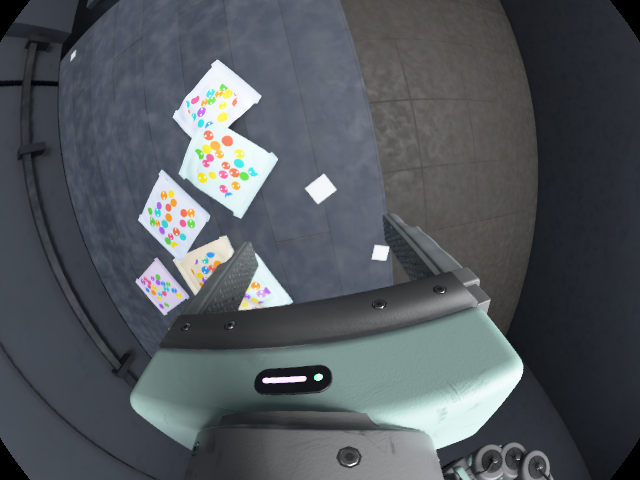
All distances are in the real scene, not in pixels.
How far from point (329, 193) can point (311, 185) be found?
0.04 metres

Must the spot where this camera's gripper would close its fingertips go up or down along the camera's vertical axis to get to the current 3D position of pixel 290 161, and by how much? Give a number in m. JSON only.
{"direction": "up", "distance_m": 0.154}

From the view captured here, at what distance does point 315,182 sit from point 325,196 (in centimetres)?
3.4

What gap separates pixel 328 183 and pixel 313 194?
37 mm

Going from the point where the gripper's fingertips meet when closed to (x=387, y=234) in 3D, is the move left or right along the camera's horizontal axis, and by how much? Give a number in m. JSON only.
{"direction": "right", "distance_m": 0.054}

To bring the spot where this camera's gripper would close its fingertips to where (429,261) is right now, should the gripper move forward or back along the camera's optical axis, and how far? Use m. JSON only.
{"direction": "back", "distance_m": 0.085}

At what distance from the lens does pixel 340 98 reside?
0.37 m

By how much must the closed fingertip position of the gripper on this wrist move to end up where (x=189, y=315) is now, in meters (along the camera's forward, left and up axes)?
(-0.107, 0.052, -0.030)

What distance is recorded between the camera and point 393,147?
3.728ft

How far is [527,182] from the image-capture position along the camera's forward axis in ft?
3.79

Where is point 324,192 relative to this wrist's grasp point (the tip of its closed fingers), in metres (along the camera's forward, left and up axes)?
(0.256, -0.011, 0.095)

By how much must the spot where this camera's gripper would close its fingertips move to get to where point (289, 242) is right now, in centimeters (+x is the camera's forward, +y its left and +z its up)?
(29.9, 6.4, -0.4)

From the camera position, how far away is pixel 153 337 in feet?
2.08

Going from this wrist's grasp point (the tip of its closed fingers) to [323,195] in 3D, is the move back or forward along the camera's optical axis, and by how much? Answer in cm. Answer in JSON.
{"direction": "forward", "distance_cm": 25.8}

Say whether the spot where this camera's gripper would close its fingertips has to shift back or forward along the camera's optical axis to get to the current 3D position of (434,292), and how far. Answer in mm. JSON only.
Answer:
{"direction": "back", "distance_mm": 121}

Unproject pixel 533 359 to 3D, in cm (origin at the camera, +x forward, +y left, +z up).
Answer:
(123.5, -201.0, -112.5)

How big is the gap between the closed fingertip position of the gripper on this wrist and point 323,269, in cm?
32.9

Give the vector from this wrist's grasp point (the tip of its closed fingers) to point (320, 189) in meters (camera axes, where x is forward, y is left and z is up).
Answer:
(0.254, -0.003, 0.100)

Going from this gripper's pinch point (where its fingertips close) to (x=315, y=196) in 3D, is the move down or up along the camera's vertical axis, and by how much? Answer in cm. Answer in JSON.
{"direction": "up", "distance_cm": 8.7}

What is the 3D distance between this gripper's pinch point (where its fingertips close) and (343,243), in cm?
30.3
